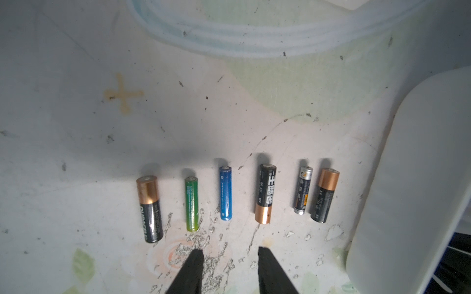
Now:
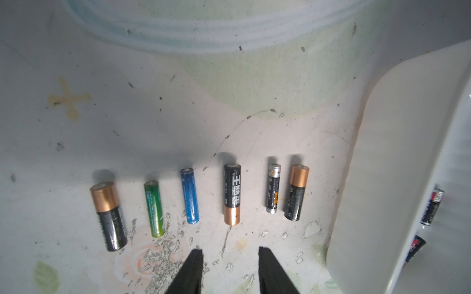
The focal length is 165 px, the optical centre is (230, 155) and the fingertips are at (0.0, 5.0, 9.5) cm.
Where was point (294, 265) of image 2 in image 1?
[314, 267]
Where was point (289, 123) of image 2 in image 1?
[322, 128]
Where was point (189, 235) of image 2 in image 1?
[219, 231]
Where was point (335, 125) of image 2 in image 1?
[364, 132]
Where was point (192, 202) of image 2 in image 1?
[228, 199]
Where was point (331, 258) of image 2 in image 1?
[350, 262]
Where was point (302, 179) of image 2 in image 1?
[331, 182]
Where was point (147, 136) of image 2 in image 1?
[191, 134]
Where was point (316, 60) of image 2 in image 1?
[352, 68]
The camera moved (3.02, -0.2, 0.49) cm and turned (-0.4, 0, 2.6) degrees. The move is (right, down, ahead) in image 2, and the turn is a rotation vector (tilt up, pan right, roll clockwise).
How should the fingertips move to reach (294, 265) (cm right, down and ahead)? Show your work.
Match in image 1: (314, 267)
Lens distortion: small
With the camera's turn undone = (314, 267) rotated by (0.4, 0, -2.6) degrees = (319, 261)
Parallax in x = 319 - 294 = 25 px
Pixels from centre = 319 - 230 = 89 px
Depth = (focal length · move right - pixels from centre · move ahead) / parallax = (165 · 3.02 - 89 · 0.49) / 25 = (498.3 - 43.61) / 25 = 454.69 / 25 = 18.2 cm
Right of the camera ≈ 7.0 cm
Down from the camera ≈ 11.3 cm
From the fingertips = (right, down, depth) - fingertips = (7.0, 11.3, 18.2) - (0.0, 5.0, 9.5) = (7.0, 6.3, 8.7) cm
Between the fingers? no
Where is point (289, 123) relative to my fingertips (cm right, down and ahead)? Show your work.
Match in image 1: (322, 128)
Lens distortion: small
With the camera's turn undone = (322, 128) rotated by (0.4, 0, -2.6) degrees = (321, 123)
Parallax in x = 321 - 289 = 32 px
Pixels from centre = 321 - 230 = 91 px
Depth = (focal length · move right - pixels from centre · move ahead) / parallax = (165 · 3.02 - 91 · 0.49) / 32 = (498.3 - 44.59) / 32 = 453.71 / 32 = 14.2 cm
Right of the camera ≈ 5.1 cm
Down from the camera ≈ -2.6 cm
From the fingertips = (right, down, depth) - fingertips = (5.1, -2.6, 14.2) - (0.0, 5.0, 9.5) = (5.1, -7.6, 4.7) cm
Between the fingers? no
